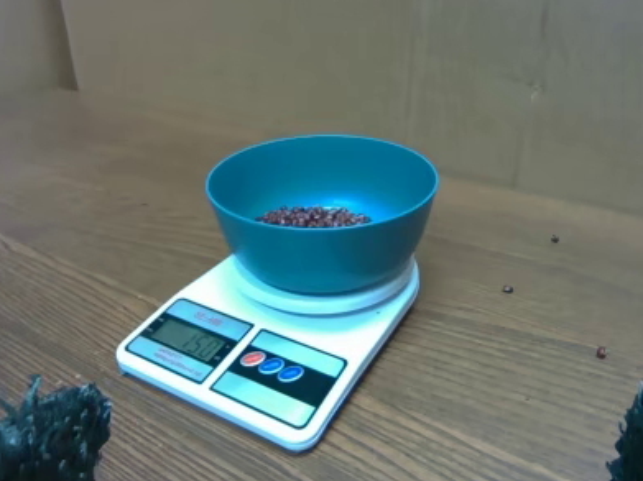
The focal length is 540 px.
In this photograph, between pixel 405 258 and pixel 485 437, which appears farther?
pixel 405 258

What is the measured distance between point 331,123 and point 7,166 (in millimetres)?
415

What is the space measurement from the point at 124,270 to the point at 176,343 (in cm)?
14.2

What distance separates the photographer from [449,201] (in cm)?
59.3

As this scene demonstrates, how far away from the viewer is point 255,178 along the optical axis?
0.449 m

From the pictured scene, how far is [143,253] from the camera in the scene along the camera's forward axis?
507 mm

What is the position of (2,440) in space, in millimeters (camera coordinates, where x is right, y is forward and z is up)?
(-41, 74, -26)

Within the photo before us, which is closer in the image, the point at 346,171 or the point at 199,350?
the point at 199,350

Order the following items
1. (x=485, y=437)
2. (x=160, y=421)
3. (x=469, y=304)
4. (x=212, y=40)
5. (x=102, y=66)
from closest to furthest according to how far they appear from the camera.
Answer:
(x=485, y=437), (x=160, y=421), (x=469, y=304), (x=212, y=40), (x=102, y=66)

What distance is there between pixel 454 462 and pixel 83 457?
0.835 feet

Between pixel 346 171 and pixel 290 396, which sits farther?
pixel 346 171

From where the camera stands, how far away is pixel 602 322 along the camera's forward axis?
39.9 cm

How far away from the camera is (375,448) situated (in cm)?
30.9

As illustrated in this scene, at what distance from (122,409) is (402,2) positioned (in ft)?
1.682

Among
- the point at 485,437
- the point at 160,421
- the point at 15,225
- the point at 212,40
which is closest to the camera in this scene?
the point at 485,437

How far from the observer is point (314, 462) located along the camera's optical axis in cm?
30.4

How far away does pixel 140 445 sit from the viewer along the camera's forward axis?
1.053 feet

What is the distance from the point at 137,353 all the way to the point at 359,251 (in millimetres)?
161

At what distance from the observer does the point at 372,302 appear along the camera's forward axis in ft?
1.224

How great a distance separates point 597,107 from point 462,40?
0.166 m

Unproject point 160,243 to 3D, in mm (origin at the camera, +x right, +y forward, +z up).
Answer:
(-151, 522, -3)

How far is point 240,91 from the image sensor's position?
0.800 m

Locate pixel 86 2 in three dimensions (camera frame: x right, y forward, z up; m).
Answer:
(-0.390, 0.908, 0.399)
